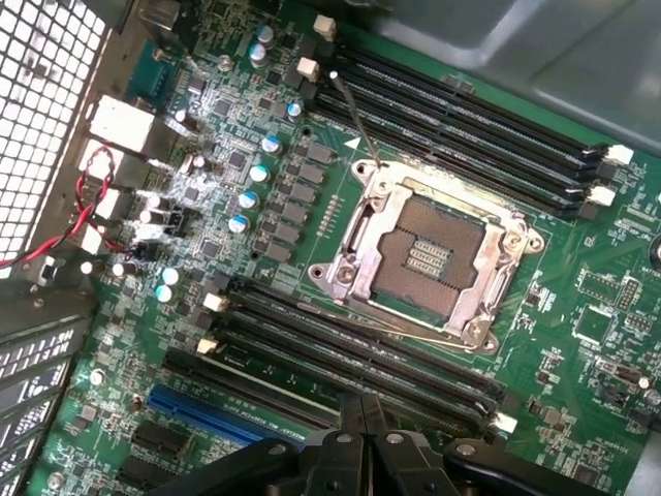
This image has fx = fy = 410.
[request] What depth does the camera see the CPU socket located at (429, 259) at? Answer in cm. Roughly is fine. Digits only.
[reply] 21
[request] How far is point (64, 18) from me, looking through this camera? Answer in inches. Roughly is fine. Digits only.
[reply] 6
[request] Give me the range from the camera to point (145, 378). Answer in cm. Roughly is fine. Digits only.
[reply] 21
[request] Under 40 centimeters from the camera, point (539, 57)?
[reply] yes
